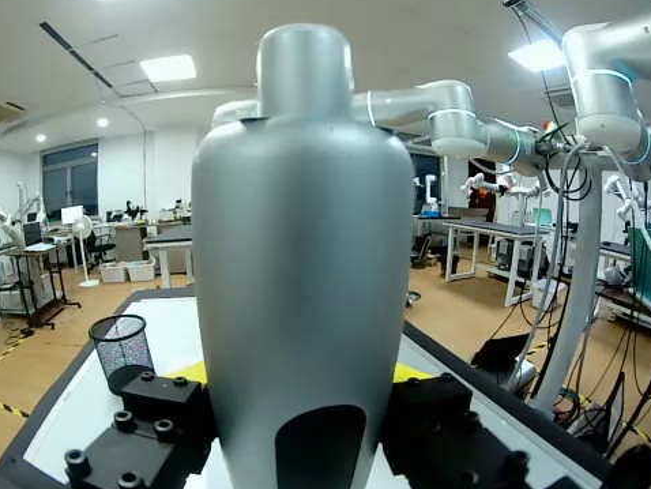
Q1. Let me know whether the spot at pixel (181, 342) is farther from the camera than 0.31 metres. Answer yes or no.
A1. yes

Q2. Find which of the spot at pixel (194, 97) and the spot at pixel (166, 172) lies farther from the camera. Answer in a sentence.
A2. Comparing the spot at pixel (194, 97) with the spot at pixel (166, 172), the object at greater depth is the spot at pixel (166, 172).

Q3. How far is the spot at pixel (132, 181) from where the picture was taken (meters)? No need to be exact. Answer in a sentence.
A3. The spot at pixel (132, 181) appears at a camera distance of 4.5 metres.

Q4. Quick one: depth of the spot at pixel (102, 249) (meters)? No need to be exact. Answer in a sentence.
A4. The spot at pixel (102, 249) sits 3.6 metres from the camera.

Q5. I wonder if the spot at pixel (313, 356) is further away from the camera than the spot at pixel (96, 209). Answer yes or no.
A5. no

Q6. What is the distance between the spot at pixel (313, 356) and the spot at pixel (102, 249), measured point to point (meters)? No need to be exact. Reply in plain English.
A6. Straight-line distance, the spot at pixel (313, 356) to the spot at pixel (102, 249): 5.0 metres.

